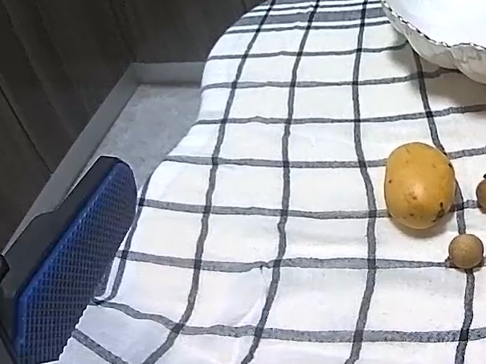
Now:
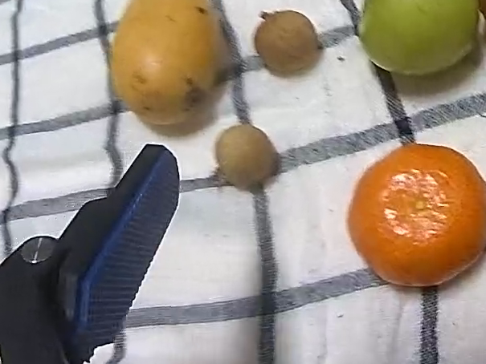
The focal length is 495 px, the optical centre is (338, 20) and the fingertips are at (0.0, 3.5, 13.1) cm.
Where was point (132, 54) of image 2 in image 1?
[405, 181]
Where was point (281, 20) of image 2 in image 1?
out of view
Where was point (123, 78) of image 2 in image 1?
[399, 195]
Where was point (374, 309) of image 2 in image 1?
out of view
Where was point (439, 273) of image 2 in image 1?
out of view
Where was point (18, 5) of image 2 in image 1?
[285, 129]
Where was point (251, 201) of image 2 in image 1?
[465, 277]
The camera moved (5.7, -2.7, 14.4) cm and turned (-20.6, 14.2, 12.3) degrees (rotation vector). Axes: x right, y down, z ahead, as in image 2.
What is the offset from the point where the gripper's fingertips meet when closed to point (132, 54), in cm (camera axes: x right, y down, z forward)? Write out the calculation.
Same point in image 1: (405, 181)
Lens distortion: too large to triangulate
Estimated depth ≈ 18.6 cm
Right of the camera ≈ -8.3 cm
Down from the camera ≈ 1.4 cm
Offset = (right, down, depth) − fingertips = (-8.3, 1.4, 18.6) − (0.0, 3.5, 13.1) = (-8.3, -2.1, 5.5) cm
Between the fingers? no
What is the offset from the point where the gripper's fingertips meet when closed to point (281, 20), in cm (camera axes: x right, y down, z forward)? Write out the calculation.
Same point in image 1: out of view, so can't triangulate
Estimated depth ≈ 20.1 cm
Right of the camera = (x − centre x) × depth / focal length = (281 − 338) × 20.1 / 495 = -2.3 cm
Down from the camera = (y − centre y) × depth / focal length = (20 − 20) × 20.1 / 495 = 0.0 cm
Offset = (right, down, depth) − fingertips = (-2.3, 0.0, 20.1) − (0.0, 3.5, 13.1) = (-2.3, -3.5, 7.0) cm
Between the fingers? no
